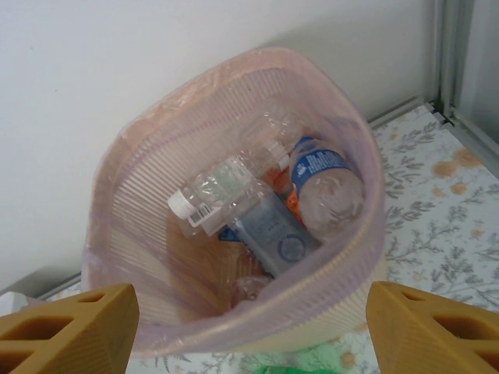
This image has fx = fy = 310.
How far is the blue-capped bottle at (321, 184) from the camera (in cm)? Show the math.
Real size ≈ 5.1 cm
Edges: (299, 200), (348, 166)
Apparent size = sqrt((348 - 299)^2 + (200 - 166)^2) = 60 px
Depth = focal length * real size / apparent size = 310 * 5.1 / 60 = 26.4 cm
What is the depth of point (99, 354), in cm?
7.3
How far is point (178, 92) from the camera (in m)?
0.32
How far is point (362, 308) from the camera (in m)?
0.29
